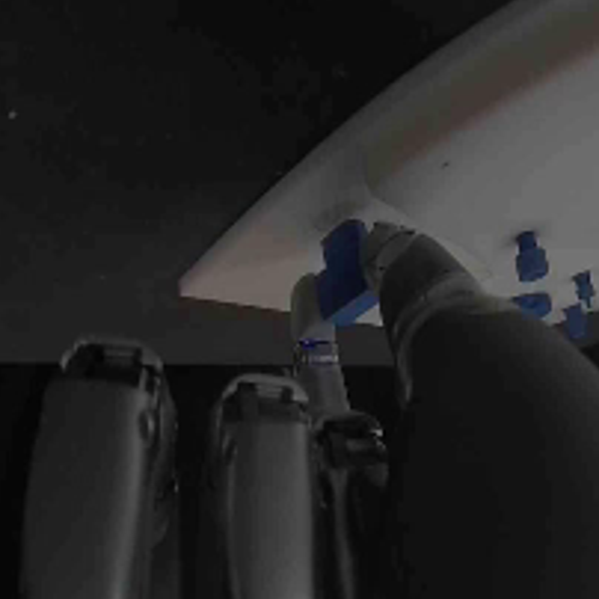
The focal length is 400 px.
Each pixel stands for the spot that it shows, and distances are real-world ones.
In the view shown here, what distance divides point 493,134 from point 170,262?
0.455 feet

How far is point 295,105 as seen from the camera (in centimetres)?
11.2

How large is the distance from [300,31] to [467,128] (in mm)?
45

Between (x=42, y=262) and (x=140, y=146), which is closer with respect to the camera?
(x=140, y=146)

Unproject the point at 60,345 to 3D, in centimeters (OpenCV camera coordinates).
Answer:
(-15.6, 1.9, 24.0)

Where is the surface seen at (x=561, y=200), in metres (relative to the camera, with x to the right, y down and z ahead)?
(0.091, -0.031, 0.120)

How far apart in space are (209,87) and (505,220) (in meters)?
0.105

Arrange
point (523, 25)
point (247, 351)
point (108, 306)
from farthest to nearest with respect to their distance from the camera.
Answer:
point (247, 351)
point (108, 306)
point (523, 25)

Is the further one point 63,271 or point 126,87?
point 63,271

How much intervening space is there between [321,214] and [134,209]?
0.226 feet

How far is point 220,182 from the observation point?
0.137m

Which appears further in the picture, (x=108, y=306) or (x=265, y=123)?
(x=108, y=306)

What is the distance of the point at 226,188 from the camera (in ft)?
0.461

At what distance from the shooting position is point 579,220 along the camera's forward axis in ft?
0.440

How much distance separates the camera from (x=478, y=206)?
4.77 inches

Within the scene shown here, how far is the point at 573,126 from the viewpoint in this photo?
8.6cm

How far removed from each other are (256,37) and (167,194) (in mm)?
62

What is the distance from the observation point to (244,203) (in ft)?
0.489

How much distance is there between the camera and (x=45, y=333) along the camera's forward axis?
0.219 meters

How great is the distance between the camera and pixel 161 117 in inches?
4.28

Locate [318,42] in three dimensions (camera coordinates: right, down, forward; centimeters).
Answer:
(0.3, -5.1, 9.4)

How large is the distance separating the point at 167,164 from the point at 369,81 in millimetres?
65

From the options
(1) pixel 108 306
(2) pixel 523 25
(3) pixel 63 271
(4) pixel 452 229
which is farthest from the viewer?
(1) pixel 108 306
